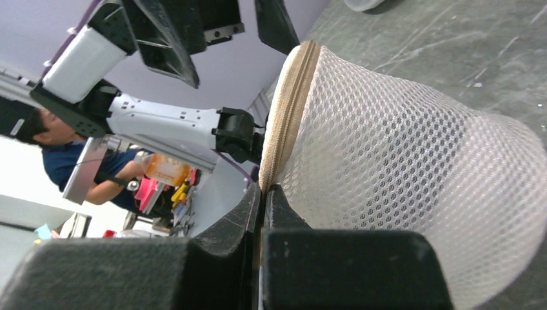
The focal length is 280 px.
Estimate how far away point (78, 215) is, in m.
2.809
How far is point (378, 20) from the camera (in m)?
0.518
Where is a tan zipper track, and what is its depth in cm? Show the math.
Location: (284, 126)
Edge pixels: (274, 113), (301, 121)
Span in the image = √((301 - 274)² + (121 - 113)²) = 28 px
Real span ≈ 1.4 cm
Depth = focal length × real span / span in the image = 280 × 1.4 / 28 = 14.0 cm
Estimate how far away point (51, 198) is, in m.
2.770
